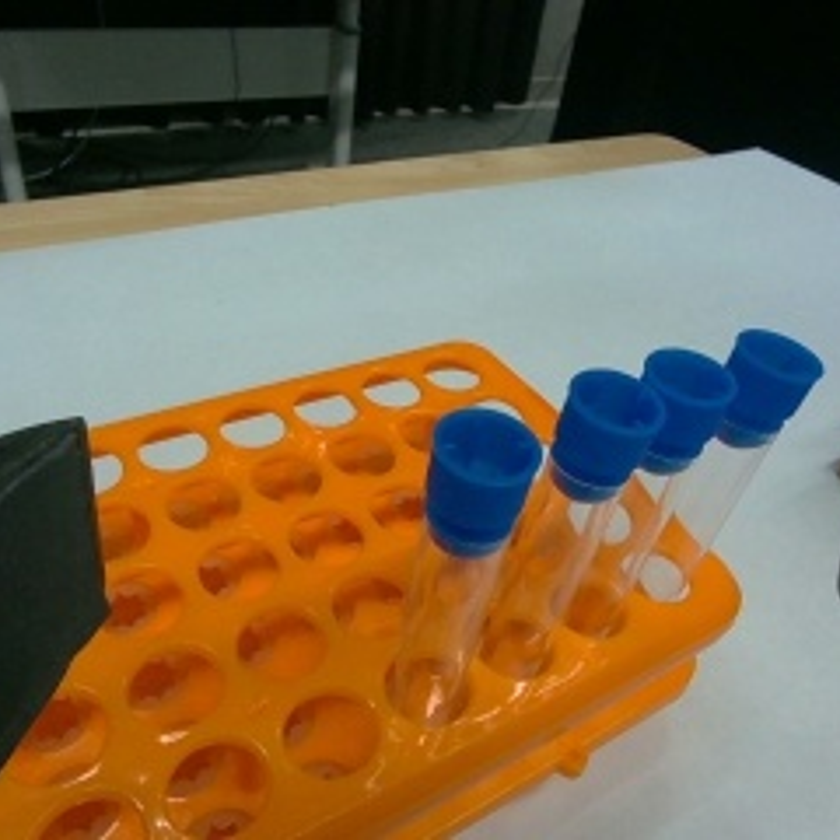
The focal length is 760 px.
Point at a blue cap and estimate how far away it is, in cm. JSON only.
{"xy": [484, 453], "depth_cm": 11.4}
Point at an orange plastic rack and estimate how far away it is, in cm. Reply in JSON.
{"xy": [222, 729], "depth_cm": 14.4}
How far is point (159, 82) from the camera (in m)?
1.60
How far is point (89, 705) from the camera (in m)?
0.15
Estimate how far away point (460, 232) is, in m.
0.44
